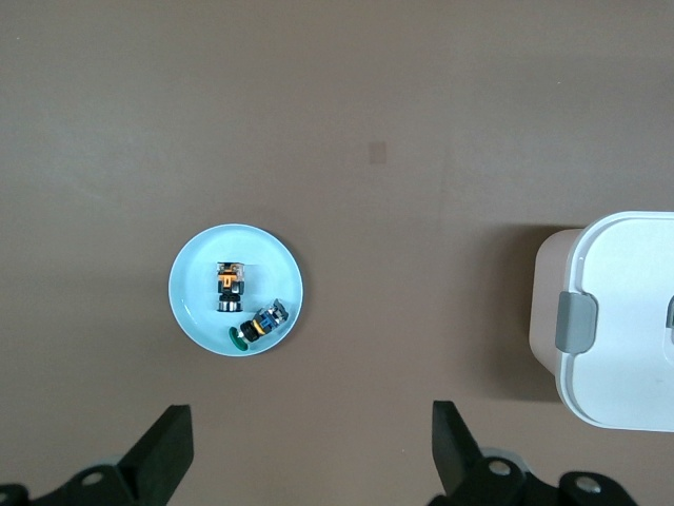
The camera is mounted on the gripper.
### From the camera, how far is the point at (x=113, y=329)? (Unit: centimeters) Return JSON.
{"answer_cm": 58.6}

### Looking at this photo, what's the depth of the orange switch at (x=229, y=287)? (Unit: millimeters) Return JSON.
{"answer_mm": 539}

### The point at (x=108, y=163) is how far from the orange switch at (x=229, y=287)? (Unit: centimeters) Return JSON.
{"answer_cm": 24.4}

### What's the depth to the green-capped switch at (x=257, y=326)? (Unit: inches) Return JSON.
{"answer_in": 21.5}

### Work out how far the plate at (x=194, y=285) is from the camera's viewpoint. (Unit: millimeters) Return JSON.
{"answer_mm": 578}

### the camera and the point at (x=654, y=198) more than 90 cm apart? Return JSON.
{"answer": false}

